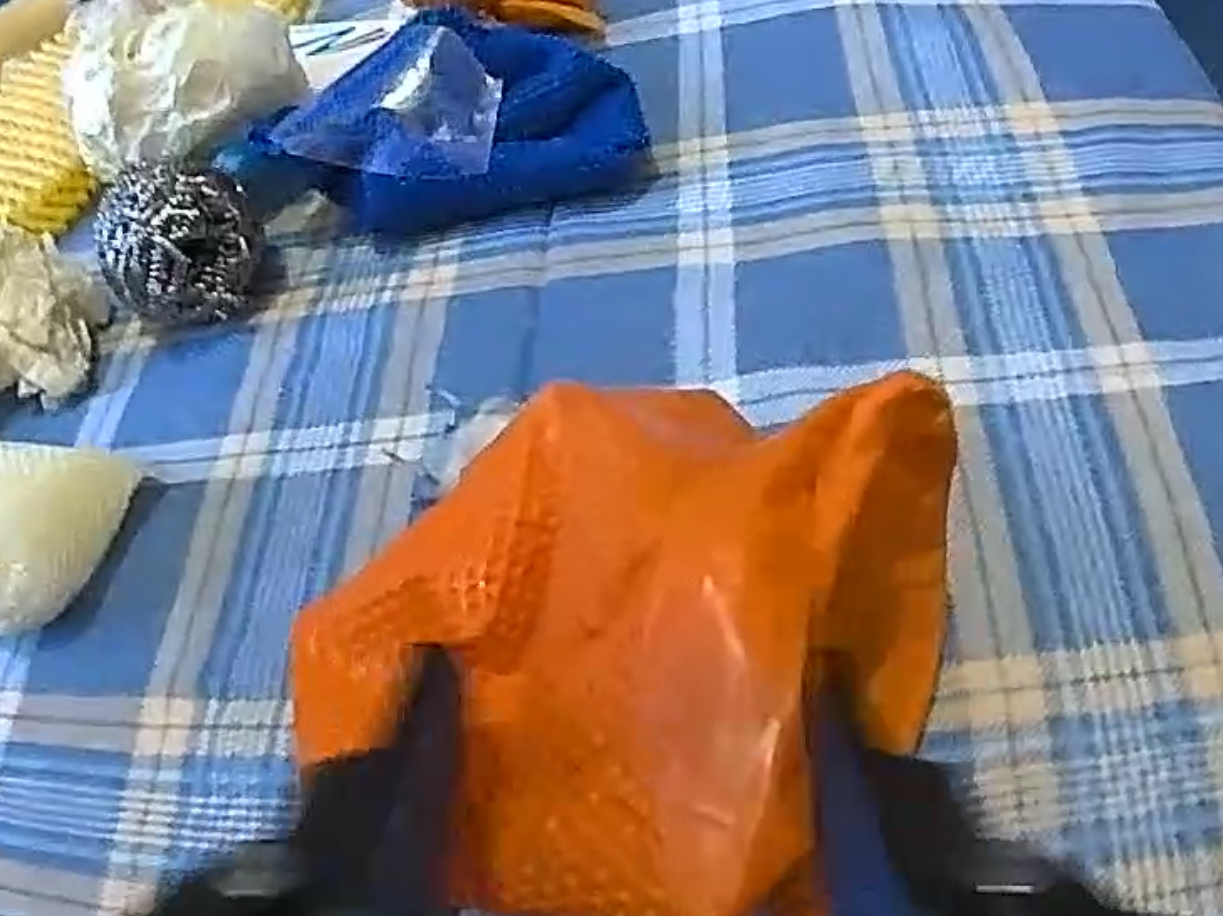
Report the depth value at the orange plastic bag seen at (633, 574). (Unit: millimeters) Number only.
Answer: 116
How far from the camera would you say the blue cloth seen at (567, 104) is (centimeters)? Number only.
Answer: 25.0
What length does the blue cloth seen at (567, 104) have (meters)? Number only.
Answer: 0.100
